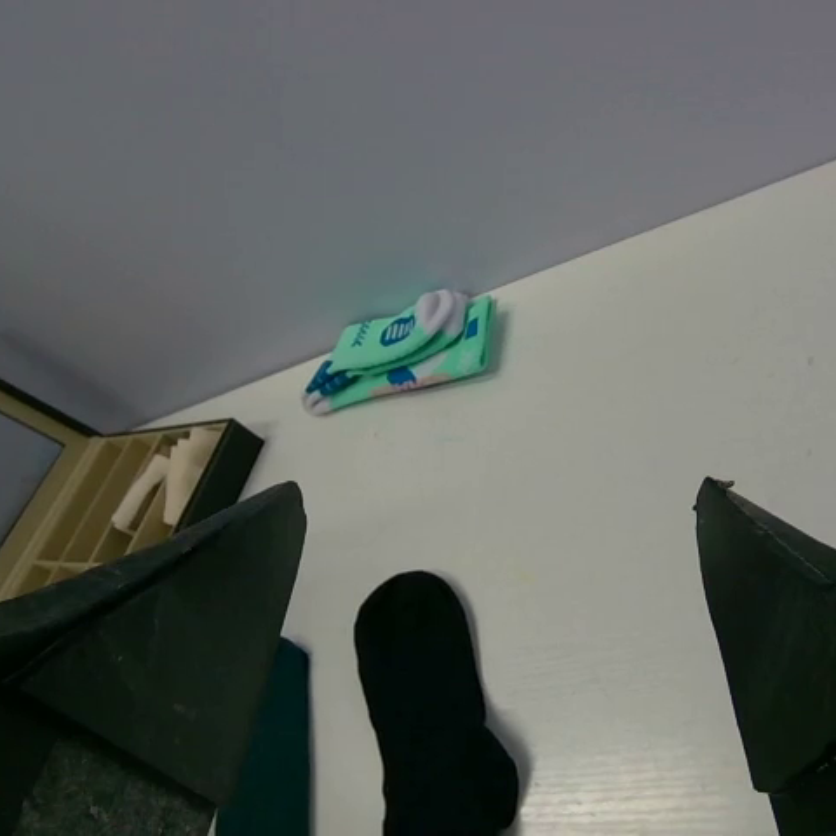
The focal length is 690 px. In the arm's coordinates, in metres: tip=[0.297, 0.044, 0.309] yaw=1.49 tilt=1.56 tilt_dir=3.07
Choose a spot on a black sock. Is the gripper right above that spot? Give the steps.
Black sock: at (450, 779)
Going straight down, the gripper lands at: (789, 769)
Error right in the image ≈ -0.203 m
Error up in the image ≈ 0.011 m
Image right, in the arm's axes = (cos(yaw), sin(yaw)) = (cos(1.49), sin(1.49)) = (0.081, 0.997)
Image up, in the arm's axes = (-sin(yaw), cos(yaw)) = (-0.997, 0.081)
Move = error right × image right + error up × image up = -0.203 × (0.081, 0.997) + 0.011 × (-0.997, 0.081) = (-0.027, -0.202) m
Goal = tip + move = (0.297, 0.044) + (-0.027, -0.202) = (0.270, -0.158) m
Distance to move = √((-0.027)² + (-0.202)²) = 0.204 m
Lined up (within 0.02 m)? 0.204 ≥ 0.02, so no
